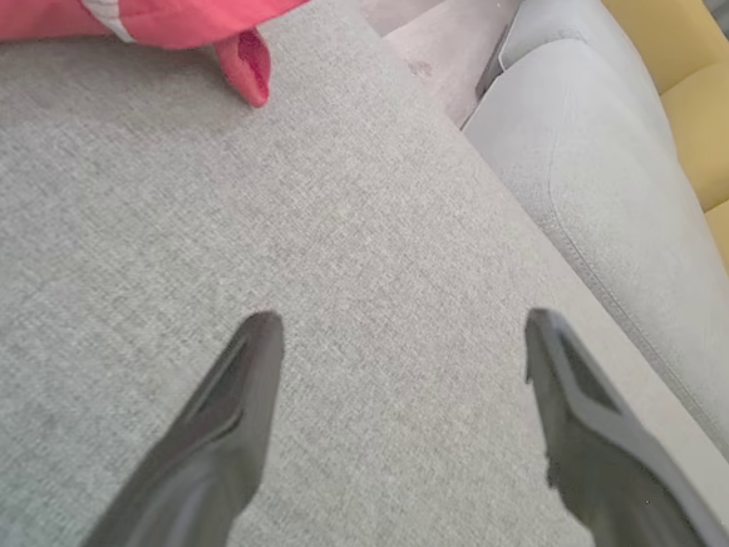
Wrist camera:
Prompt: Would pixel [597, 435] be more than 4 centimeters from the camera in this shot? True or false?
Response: True.

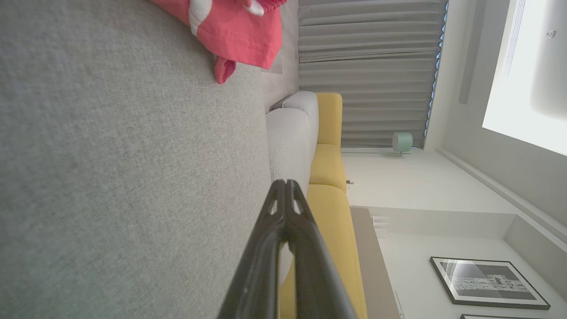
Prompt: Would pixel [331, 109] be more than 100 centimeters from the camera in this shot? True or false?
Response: True.

